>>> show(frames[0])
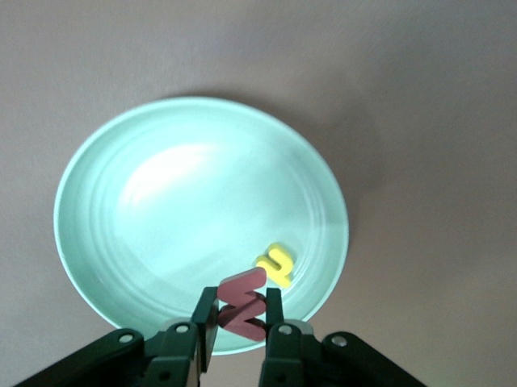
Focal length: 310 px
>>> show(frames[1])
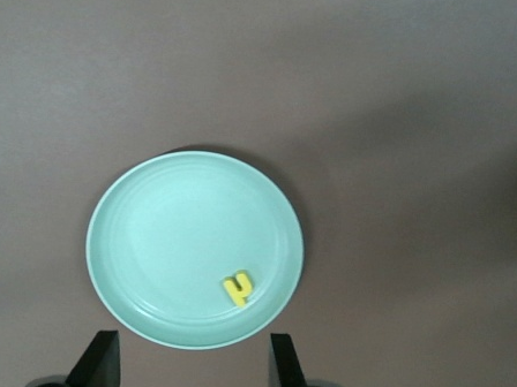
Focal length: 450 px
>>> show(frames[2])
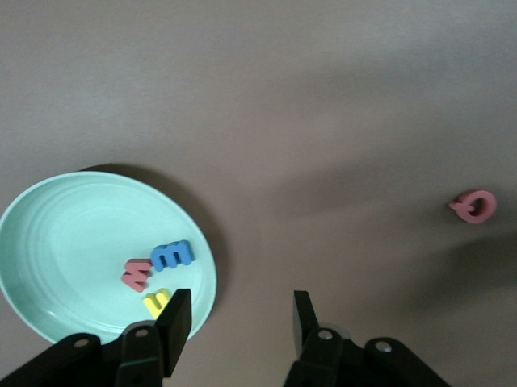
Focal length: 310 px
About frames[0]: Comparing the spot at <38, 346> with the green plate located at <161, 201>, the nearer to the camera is the green plate located at <161, 201>.
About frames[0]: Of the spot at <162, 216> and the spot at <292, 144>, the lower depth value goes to the spot at <292, 144>.
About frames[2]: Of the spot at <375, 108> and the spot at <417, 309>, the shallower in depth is the spot at <375, 108>.
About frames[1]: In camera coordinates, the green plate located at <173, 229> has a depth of 0.423 m.
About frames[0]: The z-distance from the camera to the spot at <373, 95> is 0.207 m.
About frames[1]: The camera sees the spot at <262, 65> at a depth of 0.394 m.
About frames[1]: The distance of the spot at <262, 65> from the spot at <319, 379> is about 0.335 m.
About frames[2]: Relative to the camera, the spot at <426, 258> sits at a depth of 0.314 m.
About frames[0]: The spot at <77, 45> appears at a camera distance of 0.191 m.
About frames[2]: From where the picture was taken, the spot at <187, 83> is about 0.258 m away.
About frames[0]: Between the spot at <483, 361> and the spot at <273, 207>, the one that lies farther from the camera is the spot at <483, 361>.
